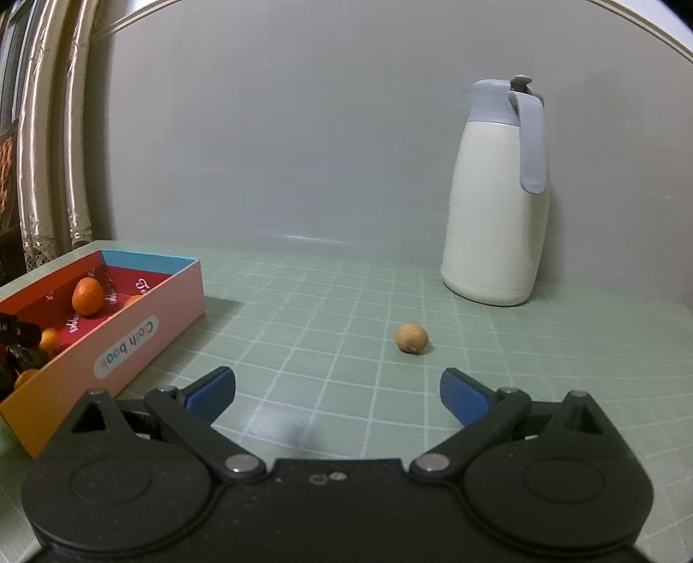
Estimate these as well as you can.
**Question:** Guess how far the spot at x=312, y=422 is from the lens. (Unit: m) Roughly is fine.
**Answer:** 0.20

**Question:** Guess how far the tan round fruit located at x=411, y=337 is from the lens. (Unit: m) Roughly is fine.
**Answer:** 0.26

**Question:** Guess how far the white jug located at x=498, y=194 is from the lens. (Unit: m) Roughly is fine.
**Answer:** 0.31

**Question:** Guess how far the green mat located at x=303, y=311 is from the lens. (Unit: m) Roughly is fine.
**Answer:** 0.34

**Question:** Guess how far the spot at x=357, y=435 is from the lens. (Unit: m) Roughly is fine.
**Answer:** 0.19

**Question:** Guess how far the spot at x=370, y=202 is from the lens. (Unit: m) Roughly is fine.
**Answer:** 0.49

